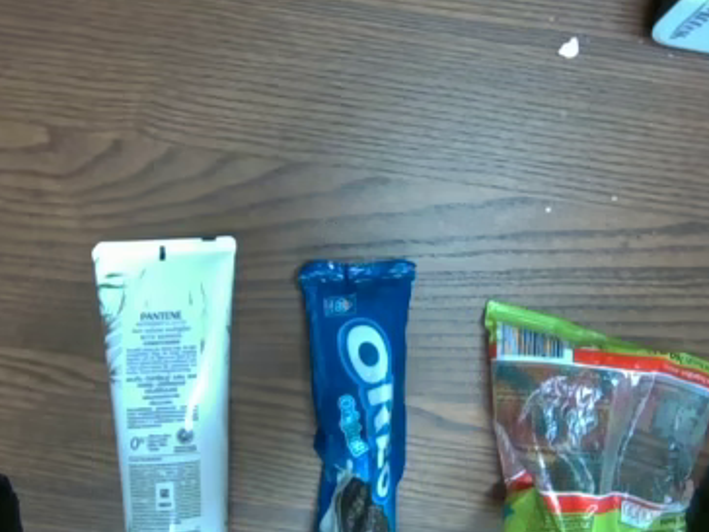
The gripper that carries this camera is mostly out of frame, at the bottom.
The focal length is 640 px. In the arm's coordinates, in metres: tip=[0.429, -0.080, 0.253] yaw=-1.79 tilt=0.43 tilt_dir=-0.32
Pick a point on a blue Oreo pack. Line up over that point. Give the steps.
Blue Oreo pack: pixel (355, 295)
Where the gripper would land: (321, 339)
Error right in the image ≈ 0.017 m
Error up in the image ≈ 0.023 m
Image right, in the arm's axes = (cos(yaw), sin(yaw)) = (cos(-1.79), sin(-1.79)) = (-0.217, -0.976)
Image up, in the arm's axes = (-sin(yaw), cos(yaw)) = (0.976, -0.217)
Move = error right · image right + error up · image up = 0.017 · (-0.217, -0.976) + 0.023 · (0.976, -0.217) = (0.019, -0.022) m
New position = tip + move = (0.429, -0.080) + (0.019, -0.022) = (0.448, -0.102) m
Length of the move = √(0.019² + (-0.022)²) = 0.029 m
Lined up already (within 0.02 m)? 0.029 ≥ 0.02, so no
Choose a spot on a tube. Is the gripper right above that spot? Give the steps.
Tube: pixel (166, 277)
Where the gripper would land: (321, 339)
Error right in the image ≈ -0.083 m
Error up in the image ≈ 0.031 m
Image right, in the arm's axes = (cos(yaw), sin(yaw)) = (cos(-1.79), sin(-1.79)) = (-0.217, -0.976)
Image up, in the arm's axes = (-sin(yaw), cos(yaw)) = (0.976, -0.217)
Move = error right · image right + error up · image up = -0.083 · (-0.217, -0.976) + 0.031 · (0.976, -0.217) = (0.048, 0.074) m
New position = tip + move = (0.429, -0.080) + (0.048, 0.074) = (0.477, -0.006) m
Length of the move = √(0.048² + 0.074²) = 0.088 m
Lined up (within 0.02 m)? 0.088 ≥ 0.02, so no
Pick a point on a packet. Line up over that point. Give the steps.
Packet: pixel (602, 402)
Where the gripper would land: (321, 339)
Error right in the image ≈ 0.154 m
Error up in the image ≈ -0.034 m
Image right, in the arm's axes = (cos(yaw), sin(yaw)) = (cos(-1.79), sin(-1.79)) = (-0.217, -0.976)
Image up, in the arm's axes = (-sin(yaw), cos(yaw)) = (0.976, -0.217)
Move = error right · image right + error up · image up = 0.154 · (-0.217, -0.976) + (-0.034) · (0.976, -0.217) = (-0.067, -0.143) m
New position = tip + move = (0.429, -0.080) + (-0.067, -0.143) = (0.362, -0.223) m
Length of the move = √((-0.067)² + (-0.143)²) = 0.158 m
Lined up already (within 0.02 m)? 0.158 ≥ 0.02, so no
